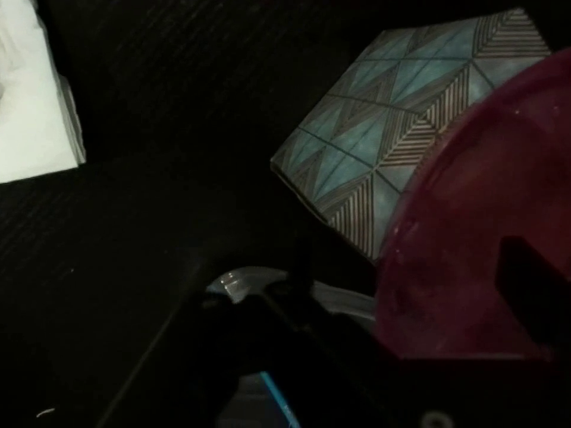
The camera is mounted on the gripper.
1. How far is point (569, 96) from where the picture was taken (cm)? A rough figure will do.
16 cm.
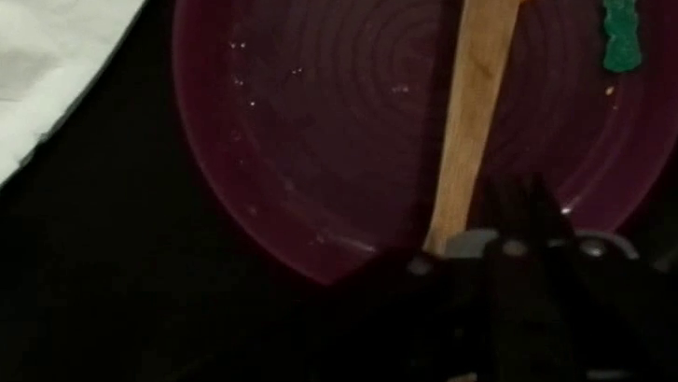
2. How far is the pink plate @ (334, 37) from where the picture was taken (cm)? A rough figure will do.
25 cm.
